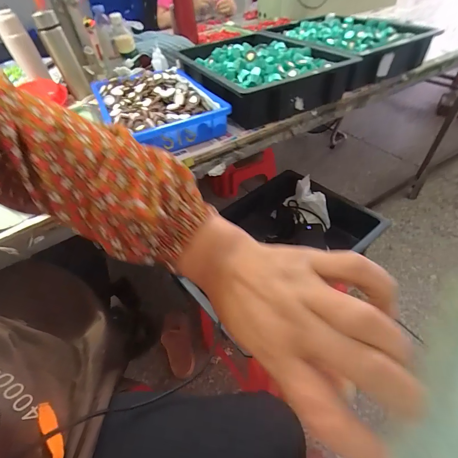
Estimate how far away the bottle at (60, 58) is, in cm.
75.5
